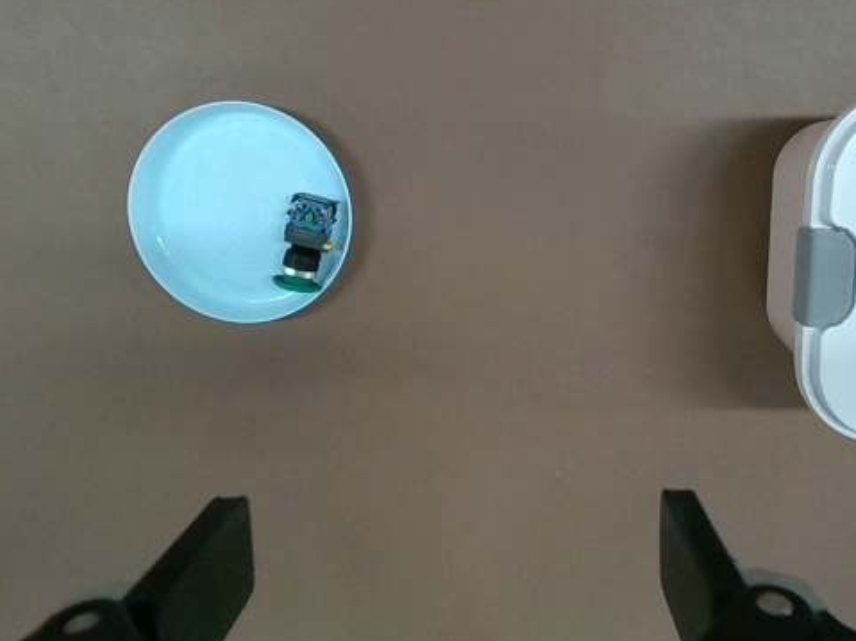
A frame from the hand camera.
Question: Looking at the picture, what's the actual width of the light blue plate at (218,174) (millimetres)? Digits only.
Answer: 184

